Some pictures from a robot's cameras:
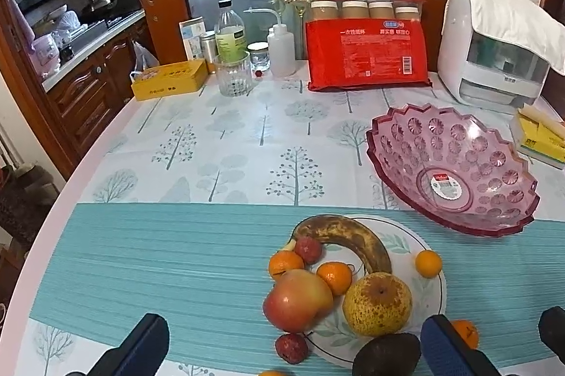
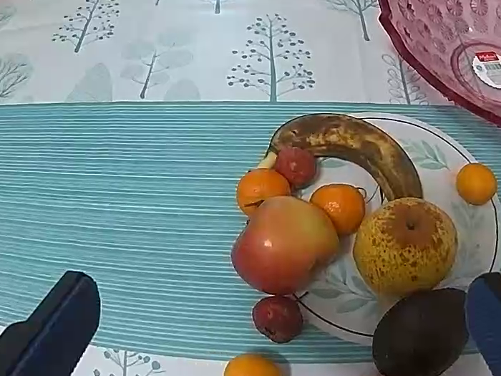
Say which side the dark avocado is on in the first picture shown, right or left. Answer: right
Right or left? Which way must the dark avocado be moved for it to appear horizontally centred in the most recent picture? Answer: left
